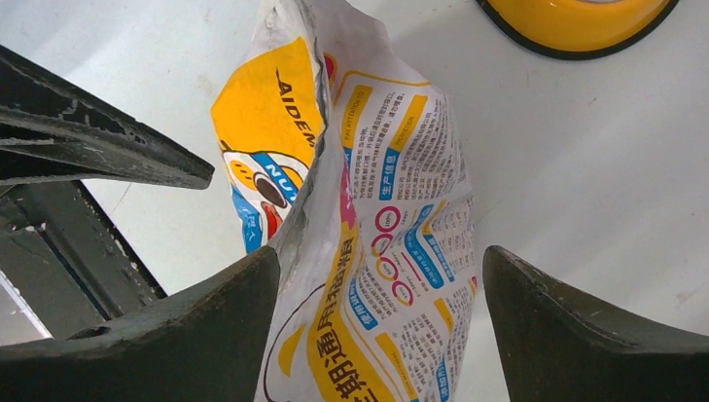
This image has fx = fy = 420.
I need to know which is nearer the camera, the surface at [650, 369] or the surface at [519, 170].
Answer: surface at [650, 369]
Measure the surface at [404, 97] to the surface at [698, 258], straight line. Give it in cm. Roughly is fine.
Answer: 38
whats closer to the camera the surface at [134, 166] or the surface at [698, 258]
Answer: surface at [134, 166]
